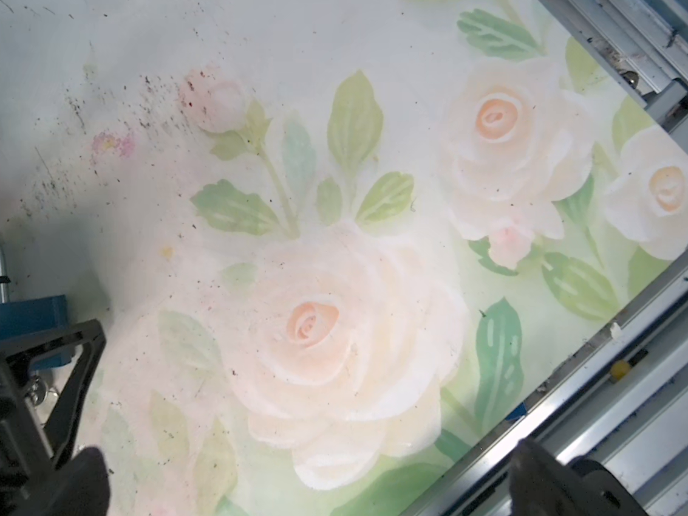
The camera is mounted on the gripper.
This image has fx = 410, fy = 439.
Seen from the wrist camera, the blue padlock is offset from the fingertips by 157 millimeters left.
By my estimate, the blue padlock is 241 millimeters from the camera.
